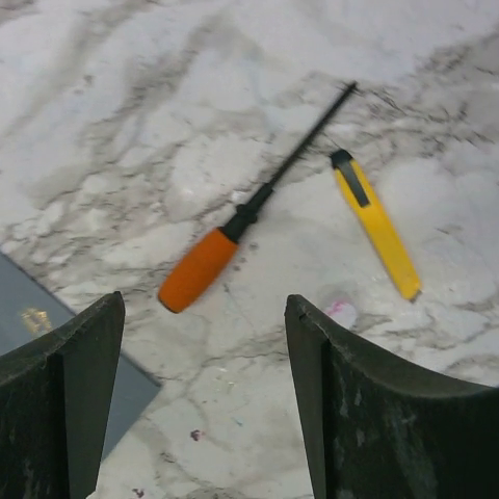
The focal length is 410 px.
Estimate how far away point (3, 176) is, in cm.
31.8
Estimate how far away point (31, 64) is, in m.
0.298
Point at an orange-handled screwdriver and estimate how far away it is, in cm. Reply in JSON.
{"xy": [201, 268], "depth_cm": 26.8}
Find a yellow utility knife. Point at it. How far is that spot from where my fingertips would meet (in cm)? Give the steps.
Where the fingertips would meet: at (203, 306), depth ≈ 14.9 cm
Yellow utility knife: at (377, 222), depth ≈ 25.4 cm
Forward = object depth - fingertip depth = 25.4 - 14.9 = 10.5 cm
Right of the fingertips ≈ 10.5 cm
Down from the fingertips ≈ -3.8 cm
Distance = √(forward² + right² + down²) = √(10.5² + 10.5² + (-3.8)²) = 15.3 cm
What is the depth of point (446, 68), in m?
0.239
